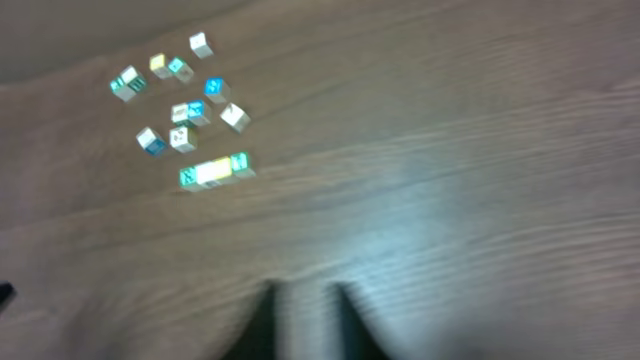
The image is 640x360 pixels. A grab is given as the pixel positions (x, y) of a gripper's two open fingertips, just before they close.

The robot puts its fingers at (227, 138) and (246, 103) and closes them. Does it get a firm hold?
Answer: Yes

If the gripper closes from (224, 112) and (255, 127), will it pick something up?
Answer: Yes

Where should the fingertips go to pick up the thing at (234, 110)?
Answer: [[226, 137], [248, 104]]

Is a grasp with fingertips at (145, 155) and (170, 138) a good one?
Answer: Yes

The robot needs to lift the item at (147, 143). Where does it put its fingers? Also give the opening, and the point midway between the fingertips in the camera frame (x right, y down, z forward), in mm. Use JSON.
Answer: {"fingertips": [[144, 152], [167, 134]], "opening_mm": 53, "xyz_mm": [-292, -64, 586]}

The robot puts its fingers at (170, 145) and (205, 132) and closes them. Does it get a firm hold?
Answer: Yes

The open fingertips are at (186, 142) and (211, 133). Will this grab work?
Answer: No

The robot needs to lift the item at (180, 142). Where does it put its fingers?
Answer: [[171, 152], [204, 131]]

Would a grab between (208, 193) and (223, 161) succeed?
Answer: Yes

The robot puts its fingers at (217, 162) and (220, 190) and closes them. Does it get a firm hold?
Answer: Yes

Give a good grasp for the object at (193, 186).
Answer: [[221, 197], [222, 154]]

